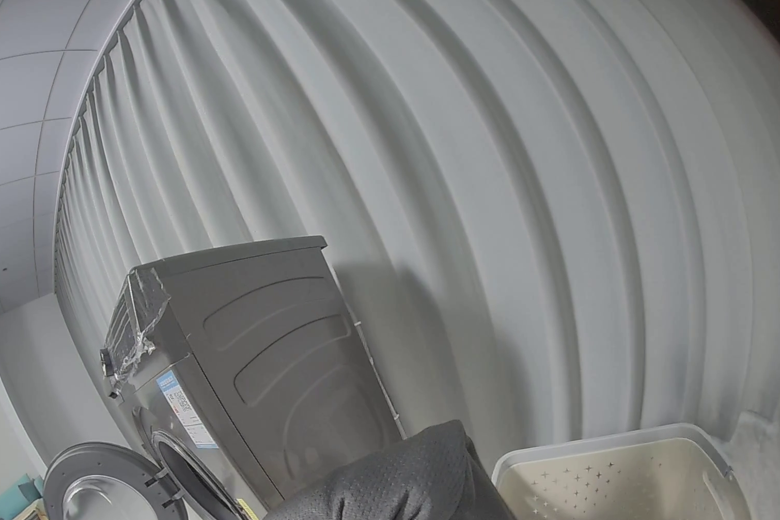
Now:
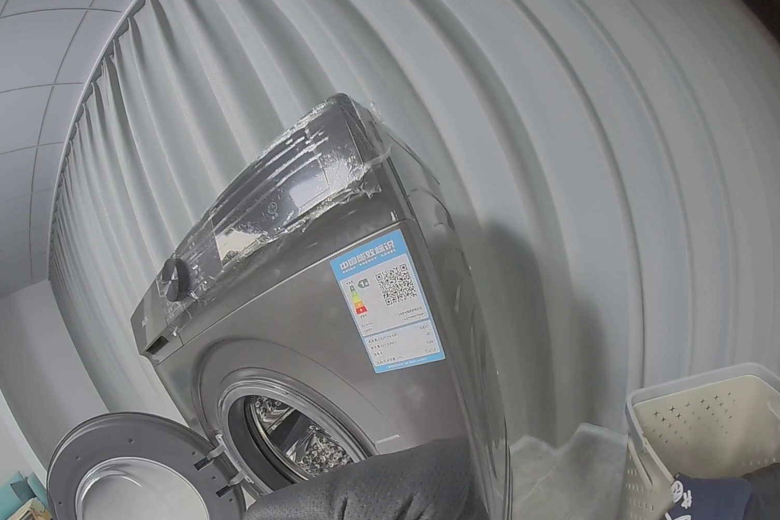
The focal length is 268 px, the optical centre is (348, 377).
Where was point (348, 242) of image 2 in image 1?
[158, 373]
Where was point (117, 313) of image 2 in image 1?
hidden
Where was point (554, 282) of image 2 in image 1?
[463, 326]
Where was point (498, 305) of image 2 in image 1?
[415, 346]
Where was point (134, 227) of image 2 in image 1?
[119, 261]
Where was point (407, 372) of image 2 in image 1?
[209, 452]
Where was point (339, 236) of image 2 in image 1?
[154, 368]
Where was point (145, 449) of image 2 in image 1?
[109, 471]
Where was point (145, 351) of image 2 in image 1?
[108, 396]
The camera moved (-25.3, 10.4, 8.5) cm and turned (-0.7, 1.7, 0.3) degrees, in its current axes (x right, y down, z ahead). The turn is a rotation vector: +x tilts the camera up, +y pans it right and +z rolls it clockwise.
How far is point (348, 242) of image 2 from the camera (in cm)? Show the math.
Same point in image 1: (158, 373)
Lens distortion: too large to triangulate
Estimated depth ≈ 20.7 cm
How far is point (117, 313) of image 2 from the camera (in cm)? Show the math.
Same point in image 1: hidden, so can't triangulate
Estimated depth ≈ 159.3 cm
